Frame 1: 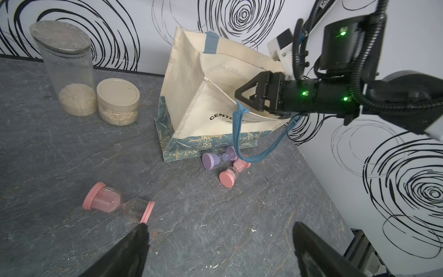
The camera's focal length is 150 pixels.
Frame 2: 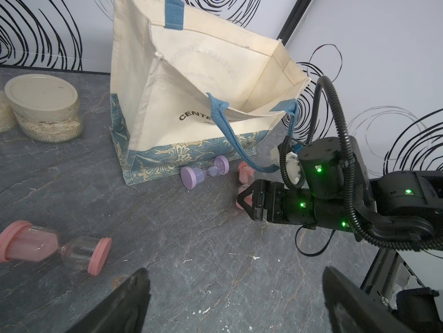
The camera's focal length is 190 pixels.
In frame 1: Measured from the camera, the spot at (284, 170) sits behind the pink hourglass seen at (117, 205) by 29.2 cm.
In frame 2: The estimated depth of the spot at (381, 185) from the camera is 22.3 cm.
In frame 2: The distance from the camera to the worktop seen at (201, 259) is 32.3 cm.
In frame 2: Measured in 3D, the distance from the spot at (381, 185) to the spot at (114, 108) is 42.2 cm.
